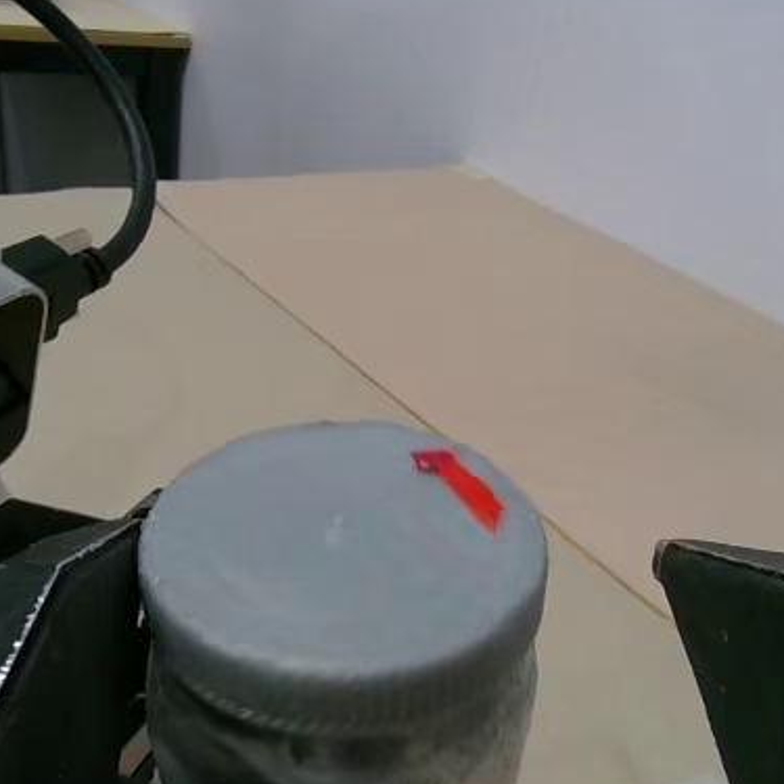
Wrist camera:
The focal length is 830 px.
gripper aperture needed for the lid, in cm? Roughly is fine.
4 centimeters
